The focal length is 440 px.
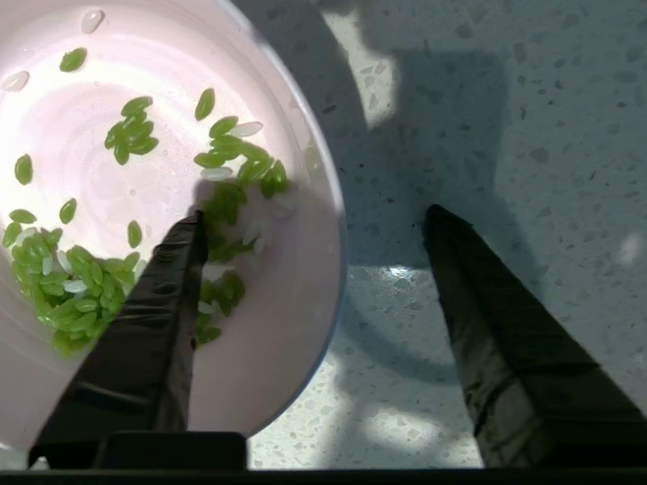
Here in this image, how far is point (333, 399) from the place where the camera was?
6.12 inches

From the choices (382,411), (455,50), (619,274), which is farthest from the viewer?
(382,411)

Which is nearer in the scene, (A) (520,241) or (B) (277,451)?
(A) (520,241)

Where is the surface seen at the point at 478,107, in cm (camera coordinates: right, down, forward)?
(4.1, -3.6, 11.8)

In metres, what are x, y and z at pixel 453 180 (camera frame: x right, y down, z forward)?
(0.036, -0.017, 0.126)

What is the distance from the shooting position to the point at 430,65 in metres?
0.115

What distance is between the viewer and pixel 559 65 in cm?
11.4

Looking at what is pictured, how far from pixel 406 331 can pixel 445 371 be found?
0.022m

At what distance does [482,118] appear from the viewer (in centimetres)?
11.9

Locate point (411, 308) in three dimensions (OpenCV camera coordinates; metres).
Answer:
(0.027, 0.021, 0.141)

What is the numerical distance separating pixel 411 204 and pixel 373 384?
64 millimetres

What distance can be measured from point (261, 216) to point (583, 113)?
0.095 metres

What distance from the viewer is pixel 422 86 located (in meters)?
0.117

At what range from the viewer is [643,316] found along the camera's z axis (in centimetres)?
13.5

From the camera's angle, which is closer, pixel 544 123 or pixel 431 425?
pixel 544 123

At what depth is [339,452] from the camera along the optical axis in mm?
167

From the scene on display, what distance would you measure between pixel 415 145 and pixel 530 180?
33 millimetres

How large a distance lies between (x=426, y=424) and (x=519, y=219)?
3.05 inches

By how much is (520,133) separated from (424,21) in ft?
0.128

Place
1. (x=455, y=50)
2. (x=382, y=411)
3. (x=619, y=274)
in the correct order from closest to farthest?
(x=455, y=50), (x=619, y=274), (x=382, y=411)

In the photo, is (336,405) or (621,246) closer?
(621,246)

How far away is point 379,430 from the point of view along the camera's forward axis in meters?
0.158

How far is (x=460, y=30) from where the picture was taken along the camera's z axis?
0.112 m
